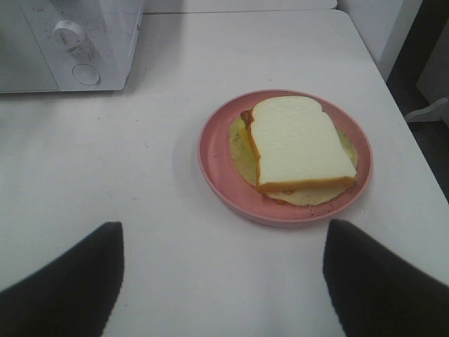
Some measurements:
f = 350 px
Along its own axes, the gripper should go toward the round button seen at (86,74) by 18.3 cm left and 0.3 cm up.
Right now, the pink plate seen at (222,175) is 30.9 cm from the gripper tips.
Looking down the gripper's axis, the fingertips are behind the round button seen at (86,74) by 40.0 cm.
